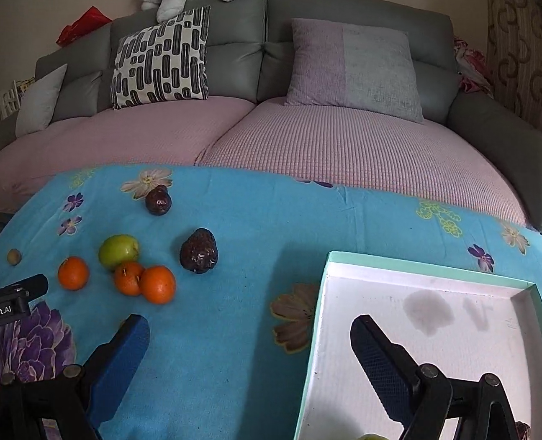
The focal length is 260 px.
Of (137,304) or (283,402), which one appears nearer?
(283,402)

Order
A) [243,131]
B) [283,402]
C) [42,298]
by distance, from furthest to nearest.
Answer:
[243,131] → [42,298] → [283,402]

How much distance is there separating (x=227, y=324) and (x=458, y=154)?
0.610 meters

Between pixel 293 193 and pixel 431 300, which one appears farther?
pixel 293 193

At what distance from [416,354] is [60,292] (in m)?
0.368

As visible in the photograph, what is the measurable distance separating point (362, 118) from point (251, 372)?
0.612 m

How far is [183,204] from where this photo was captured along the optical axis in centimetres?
32.5

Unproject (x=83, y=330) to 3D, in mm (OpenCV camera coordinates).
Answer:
(-178, 103, 180)

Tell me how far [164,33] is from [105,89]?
1.566ft

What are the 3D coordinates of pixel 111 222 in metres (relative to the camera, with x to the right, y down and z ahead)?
(-0.212, -0.001, 0.297)

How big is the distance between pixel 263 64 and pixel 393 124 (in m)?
0.542

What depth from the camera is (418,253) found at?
262 millimetres

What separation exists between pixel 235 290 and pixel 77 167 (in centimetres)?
54.5

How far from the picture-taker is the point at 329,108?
633mm

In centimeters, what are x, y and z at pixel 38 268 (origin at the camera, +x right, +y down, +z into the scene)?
(-30.3, 5.5, 22.9)

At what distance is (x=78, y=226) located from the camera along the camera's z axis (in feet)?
0.959

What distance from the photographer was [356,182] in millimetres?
403

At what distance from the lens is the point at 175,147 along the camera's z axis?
20.02 inches

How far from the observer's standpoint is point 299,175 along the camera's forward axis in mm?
417

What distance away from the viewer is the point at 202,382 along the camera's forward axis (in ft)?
0.525

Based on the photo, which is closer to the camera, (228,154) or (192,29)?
(228,154)

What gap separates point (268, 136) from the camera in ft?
1.626

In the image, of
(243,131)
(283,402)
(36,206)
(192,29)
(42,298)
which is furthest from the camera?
(192,29)
